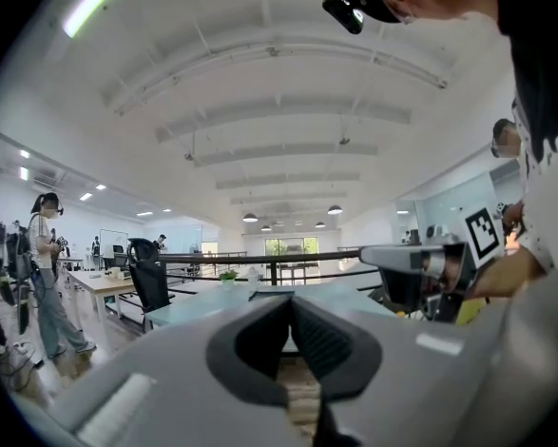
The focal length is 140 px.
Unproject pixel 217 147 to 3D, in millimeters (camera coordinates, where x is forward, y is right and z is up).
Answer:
(3437, -1664, 2024)

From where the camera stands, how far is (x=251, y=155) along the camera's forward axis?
3.855 metres

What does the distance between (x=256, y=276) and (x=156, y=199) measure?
3.300 metres

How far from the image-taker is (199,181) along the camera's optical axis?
429.6 centimetres

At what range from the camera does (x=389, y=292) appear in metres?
0.165

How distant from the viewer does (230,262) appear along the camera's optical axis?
56.64 inches

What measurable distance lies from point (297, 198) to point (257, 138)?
10.341ft

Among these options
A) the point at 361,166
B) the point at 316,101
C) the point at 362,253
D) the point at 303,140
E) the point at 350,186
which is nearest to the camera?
the point at 362,253

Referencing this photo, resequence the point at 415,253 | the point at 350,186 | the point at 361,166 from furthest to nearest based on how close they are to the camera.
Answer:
the point at 350,186 → the point at 361,166 → the point at 415,253

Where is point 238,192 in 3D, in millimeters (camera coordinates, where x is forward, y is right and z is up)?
(5752, -1691, 1279)

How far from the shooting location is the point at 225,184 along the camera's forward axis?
5292 millimetres

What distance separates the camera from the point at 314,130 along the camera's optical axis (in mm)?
3124

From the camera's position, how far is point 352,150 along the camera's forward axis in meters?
3.634

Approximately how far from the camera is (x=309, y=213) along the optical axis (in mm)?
6948

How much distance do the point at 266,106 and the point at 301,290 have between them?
3166mm

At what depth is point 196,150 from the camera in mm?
3429

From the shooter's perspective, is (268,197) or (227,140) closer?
(227,140)

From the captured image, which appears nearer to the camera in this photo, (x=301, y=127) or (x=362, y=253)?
(x=362, y=253)

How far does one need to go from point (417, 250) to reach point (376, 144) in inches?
186.56

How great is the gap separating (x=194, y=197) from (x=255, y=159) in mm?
2243

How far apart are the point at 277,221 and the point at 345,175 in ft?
12.287

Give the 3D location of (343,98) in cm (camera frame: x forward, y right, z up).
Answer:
(210.7, 122.8, 245.1)

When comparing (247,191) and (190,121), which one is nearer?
(190,121)
